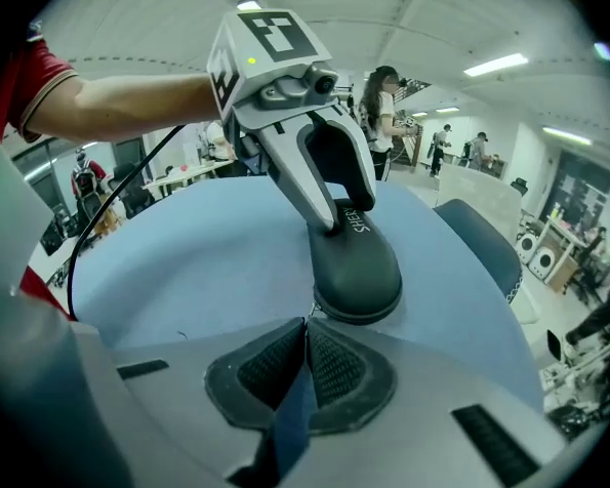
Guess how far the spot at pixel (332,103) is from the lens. ~5 in
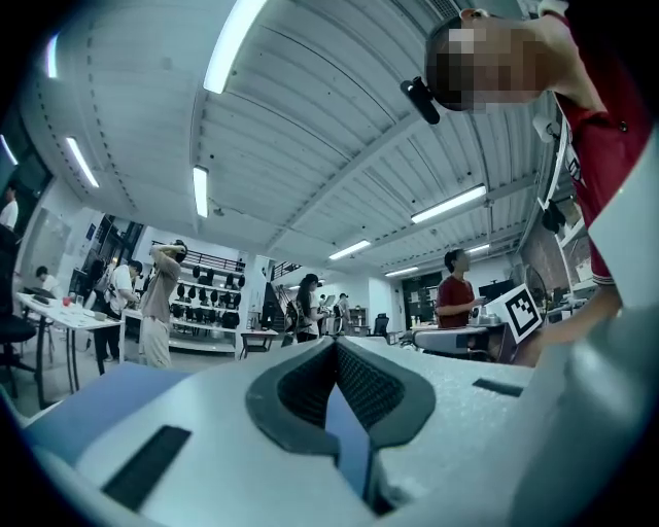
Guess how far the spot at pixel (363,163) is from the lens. ~68 in
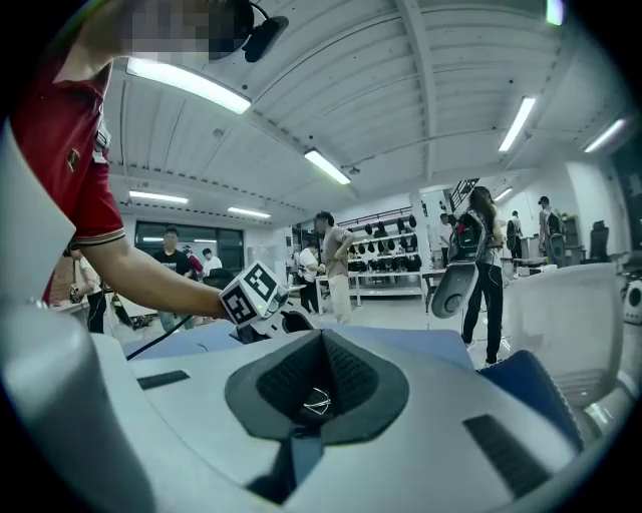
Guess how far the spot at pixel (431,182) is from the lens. ~117 in
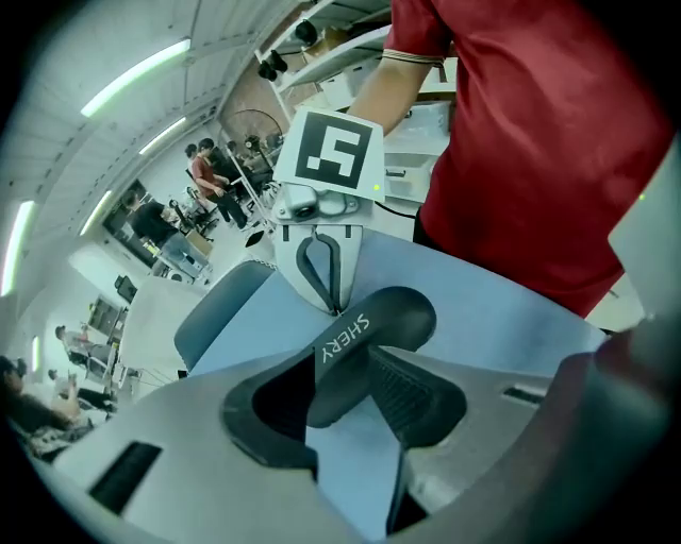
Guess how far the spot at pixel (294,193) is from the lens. ~5 in
